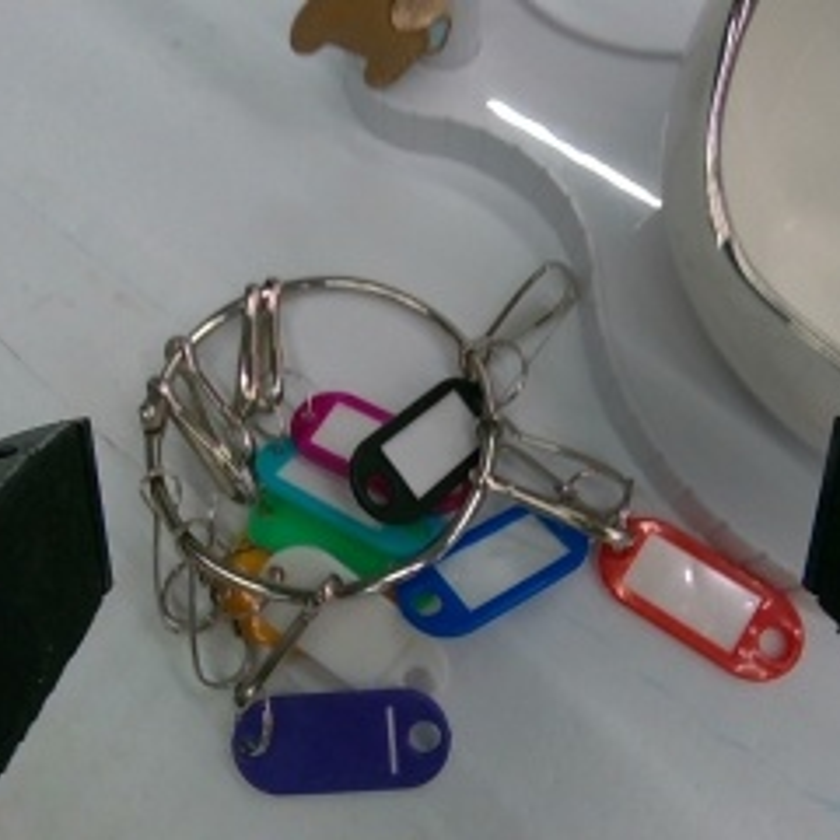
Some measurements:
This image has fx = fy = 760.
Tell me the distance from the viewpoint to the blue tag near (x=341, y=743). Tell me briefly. The estimated depth of the blue tag near (x=341, y=743) from the camera is 16.4 centimeters.
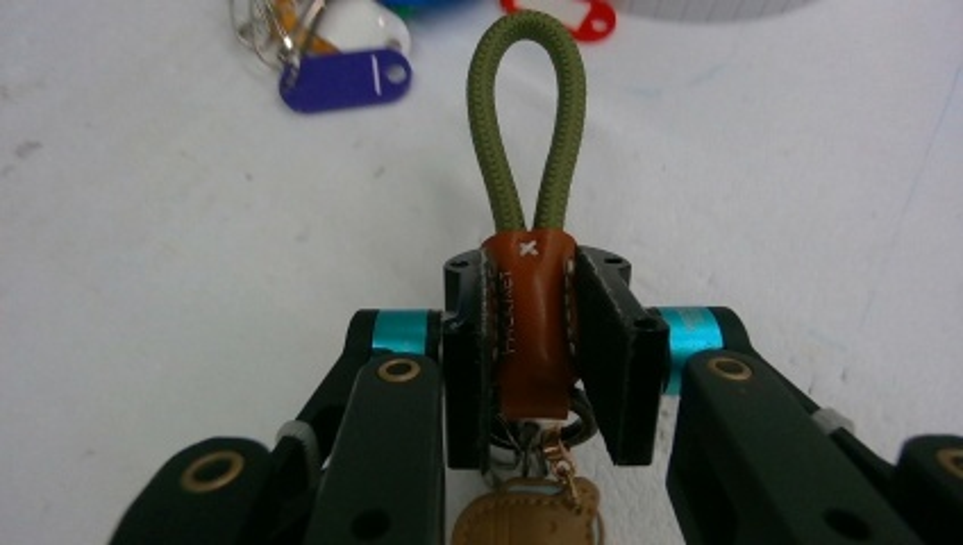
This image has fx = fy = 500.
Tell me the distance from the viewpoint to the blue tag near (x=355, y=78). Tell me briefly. The estimated depth of the blue tag near (x=355, y=78) from the camera is 17.5 centimeters.
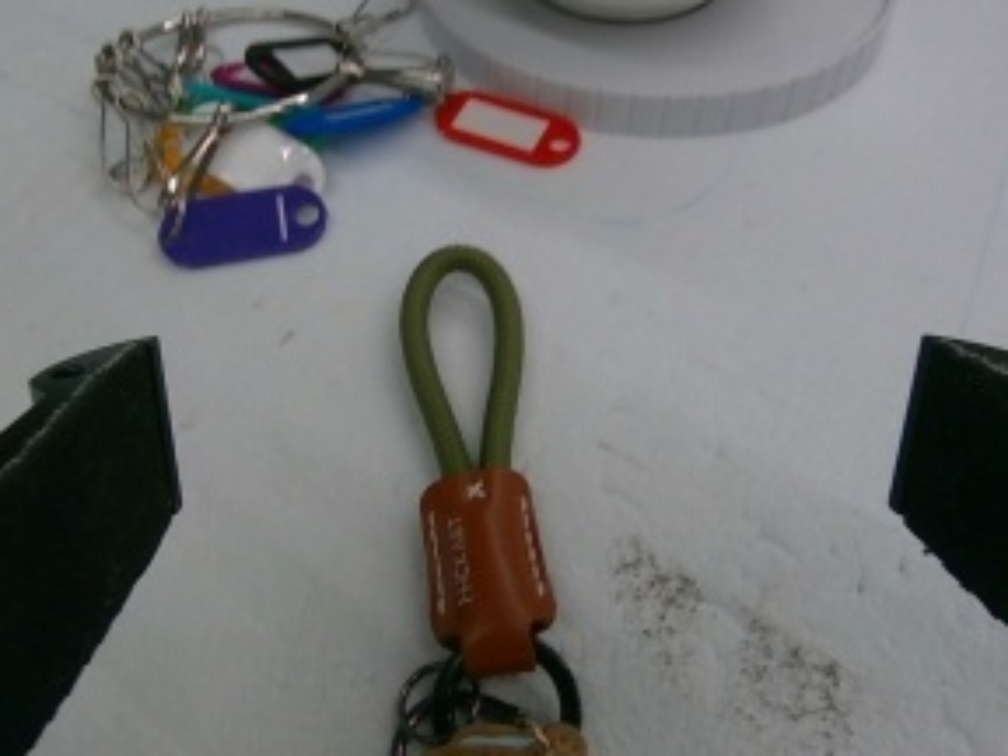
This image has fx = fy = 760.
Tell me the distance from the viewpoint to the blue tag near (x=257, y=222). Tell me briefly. The estimated depth of the blue tag near (x=257, y=222) from the camera is 21.5 centimeters.
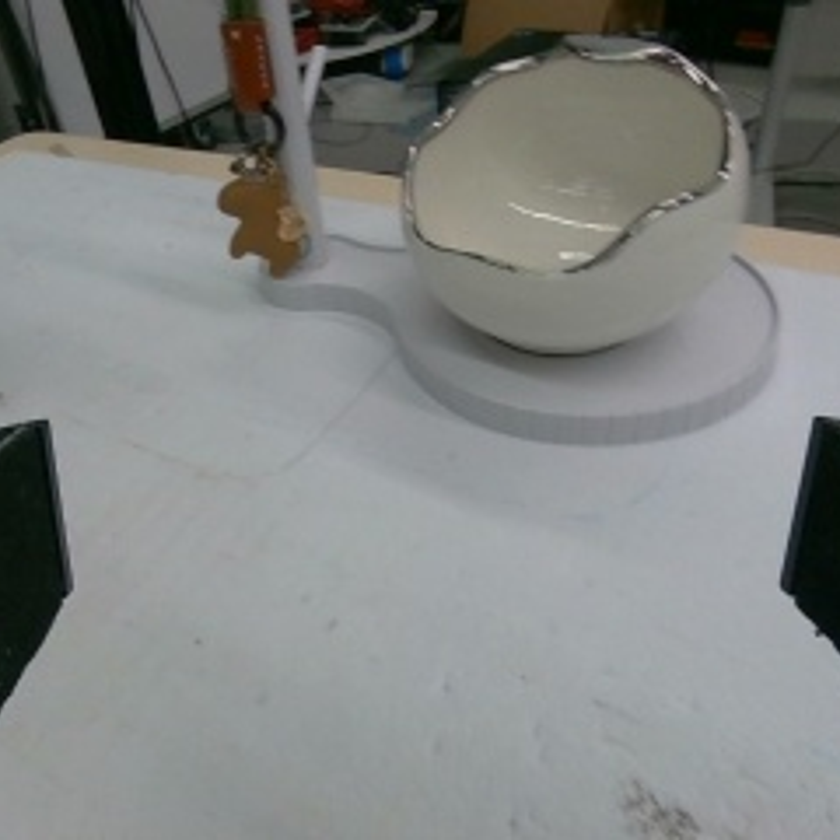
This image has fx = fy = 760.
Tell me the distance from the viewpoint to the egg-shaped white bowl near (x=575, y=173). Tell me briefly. The estimated depth of the egg-shaped white bowl near (x=575, y=173) from the camera is 34.4 centimeters.
